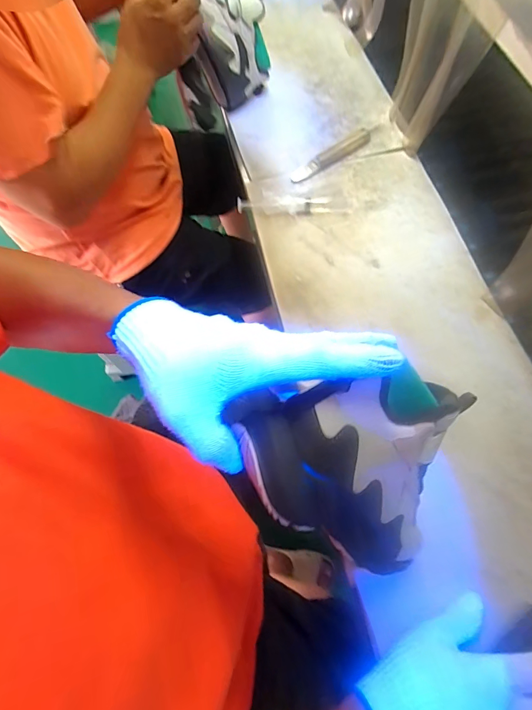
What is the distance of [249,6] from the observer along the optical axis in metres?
0.621

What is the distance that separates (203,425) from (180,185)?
2.276ft

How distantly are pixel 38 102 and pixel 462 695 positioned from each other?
727mm

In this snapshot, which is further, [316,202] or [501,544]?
[316,202]

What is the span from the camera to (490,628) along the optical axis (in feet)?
1.183

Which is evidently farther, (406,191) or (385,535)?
(406,191)

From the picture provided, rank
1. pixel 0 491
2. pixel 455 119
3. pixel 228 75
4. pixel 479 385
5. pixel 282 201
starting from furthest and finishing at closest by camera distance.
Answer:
1. pixel 455 119
2. pixel 228 75
3. pixel 282 201
4. pixel 479 385
5. pixel 0 491

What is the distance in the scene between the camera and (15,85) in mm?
406

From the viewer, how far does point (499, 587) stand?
1.258 feet

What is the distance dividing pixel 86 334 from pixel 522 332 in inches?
21.60

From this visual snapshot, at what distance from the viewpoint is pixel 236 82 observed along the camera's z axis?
660 mm

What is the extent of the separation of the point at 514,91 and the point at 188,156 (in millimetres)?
729

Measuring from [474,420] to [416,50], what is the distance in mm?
592

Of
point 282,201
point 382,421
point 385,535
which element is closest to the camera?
point 382,421

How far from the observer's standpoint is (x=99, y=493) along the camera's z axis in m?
0.289

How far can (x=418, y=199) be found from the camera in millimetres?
591

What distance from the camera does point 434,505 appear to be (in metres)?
0.429

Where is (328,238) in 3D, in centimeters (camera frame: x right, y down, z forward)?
(9.7, -18.1, 57.2)

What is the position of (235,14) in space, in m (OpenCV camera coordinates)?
(-0.051, -0.562, 0.608)

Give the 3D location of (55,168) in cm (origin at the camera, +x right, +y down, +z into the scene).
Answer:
(-26.1, -23.1, 45.7)

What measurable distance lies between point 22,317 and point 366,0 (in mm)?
921

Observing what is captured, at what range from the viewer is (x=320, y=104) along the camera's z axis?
696 mm

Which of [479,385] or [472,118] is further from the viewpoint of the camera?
[472,118]
